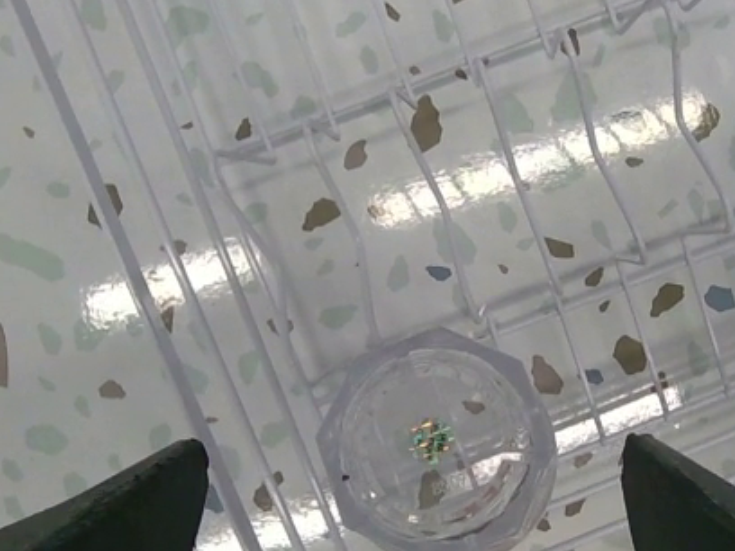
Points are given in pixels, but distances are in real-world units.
Straight-line distance, the spot at [534, 166] to the spot at [319, 523]? A rough figure will do. Tell me briefly. -> Close to 19 cm.
what is distance of the spot at [685, 343] to the camera
A rough figure will do. Tell me briefly. -> 31 cm from the camera.
Which is further into the scene, the spot at [734, 521] or the spot at [534, 166]? Tell me briefly. -> The spot at [534, 166] is farther.
How far do you reckon the spot at [353, 357] is from the spot at [723, 305]? A rough figure will do. Tell me briefly. -> The distance is about 17 cm.
